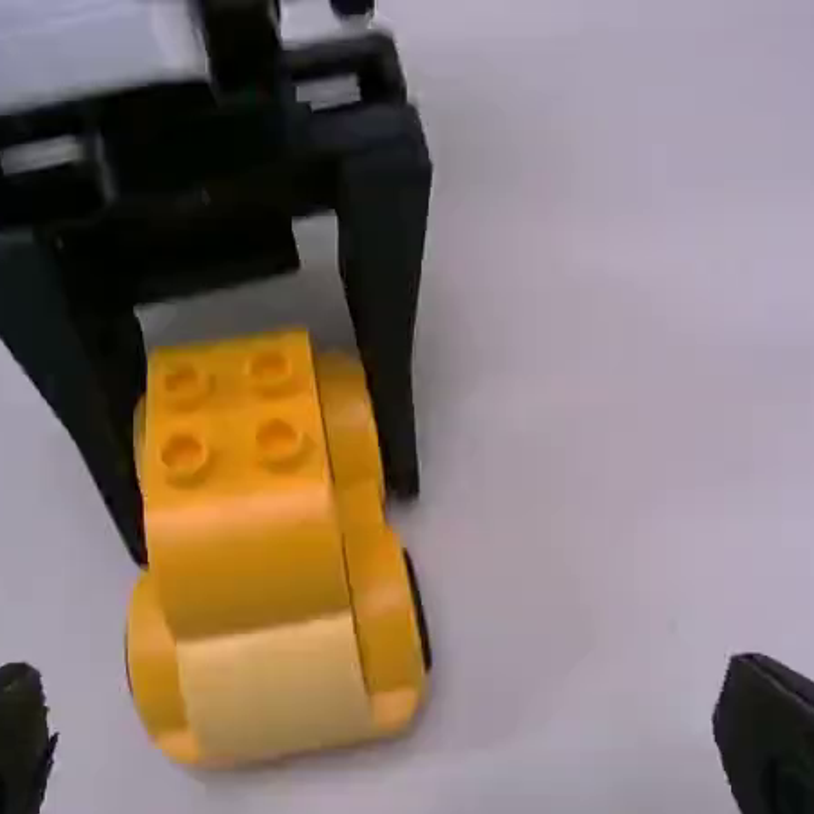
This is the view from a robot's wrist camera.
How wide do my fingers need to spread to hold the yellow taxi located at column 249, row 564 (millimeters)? 48 mm
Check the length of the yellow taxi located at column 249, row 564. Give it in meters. 0.084 m
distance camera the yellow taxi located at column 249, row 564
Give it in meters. 0.123 m
